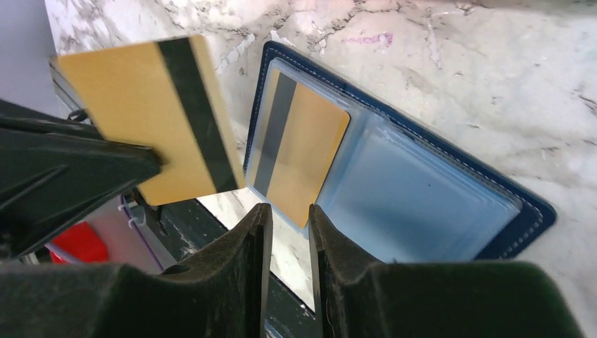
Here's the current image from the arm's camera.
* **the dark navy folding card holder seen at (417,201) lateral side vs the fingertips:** right
